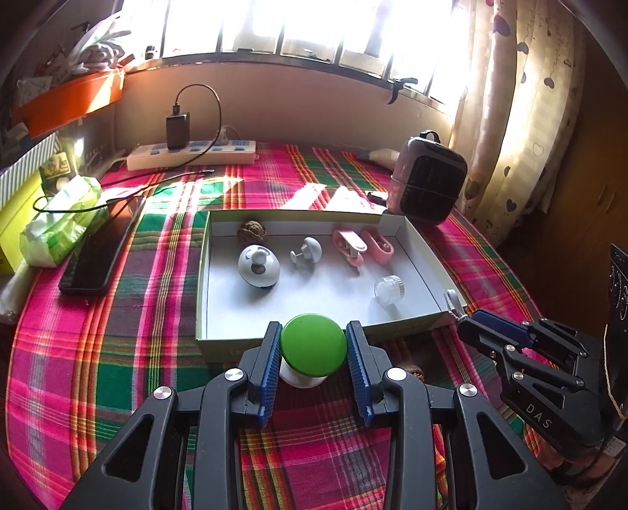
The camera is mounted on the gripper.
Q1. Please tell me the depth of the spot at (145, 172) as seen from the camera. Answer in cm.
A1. 33.1 cm.

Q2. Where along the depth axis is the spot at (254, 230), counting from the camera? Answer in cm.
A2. 23.0 cm.

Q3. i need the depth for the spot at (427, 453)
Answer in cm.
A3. 4.1 cm.

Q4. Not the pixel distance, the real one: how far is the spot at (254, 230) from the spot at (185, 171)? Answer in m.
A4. 0.238 m.

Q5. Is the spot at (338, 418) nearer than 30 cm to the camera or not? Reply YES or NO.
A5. YES.

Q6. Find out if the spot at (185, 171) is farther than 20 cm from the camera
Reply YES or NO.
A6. YES.

